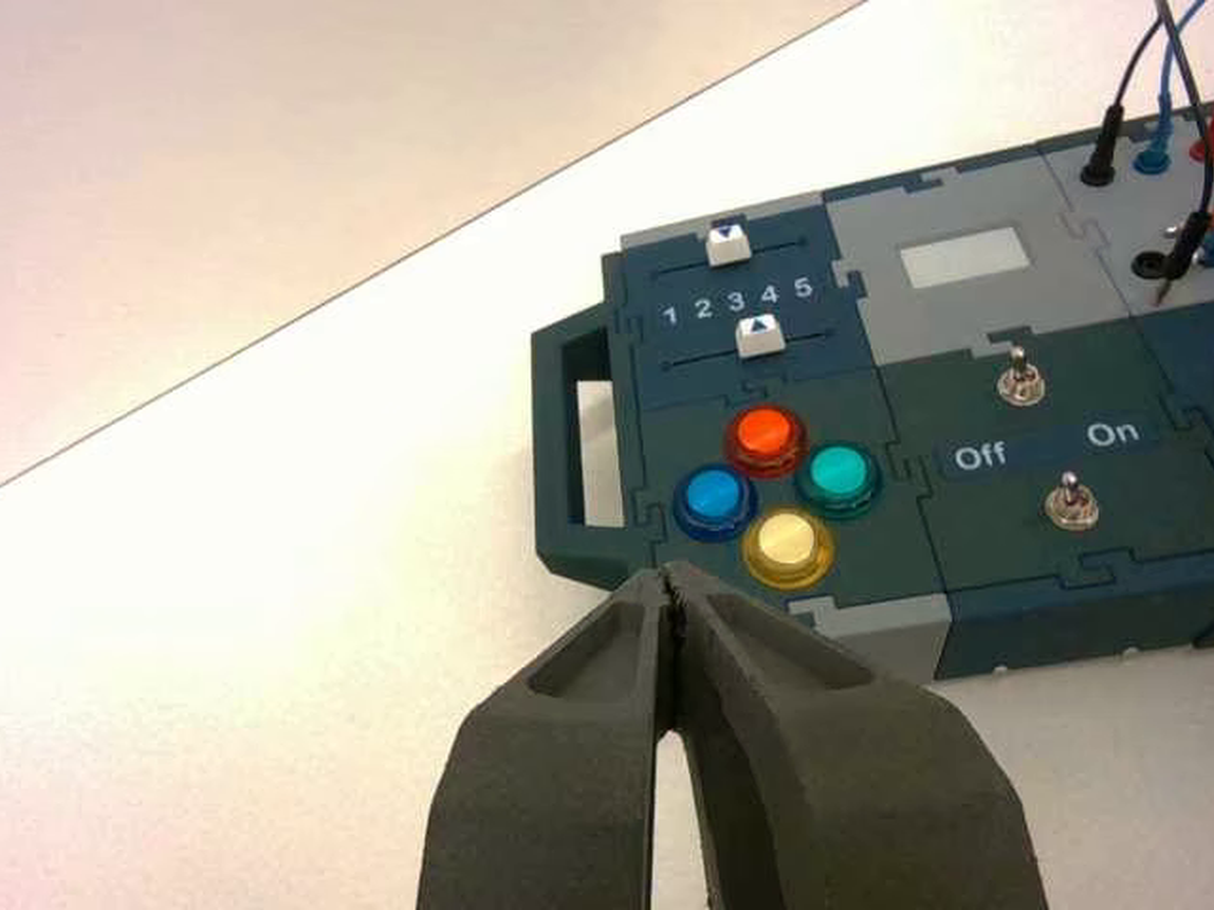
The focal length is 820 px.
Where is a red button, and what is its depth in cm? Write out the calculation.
Position in the image: (765, 435)
Opposite edges: (725, 441), (803, 441)
Size in pixels = 803 - 725 = 78 px
Physical size ≈ 3.0 cm
Depth = focal length * physical size / size in pixels = 820 * 3.0 / 78 = 31.5 cm
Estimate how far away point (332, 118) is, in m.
0.502
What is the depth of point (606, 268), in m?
0.403
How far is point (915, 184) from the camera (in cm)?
38.5
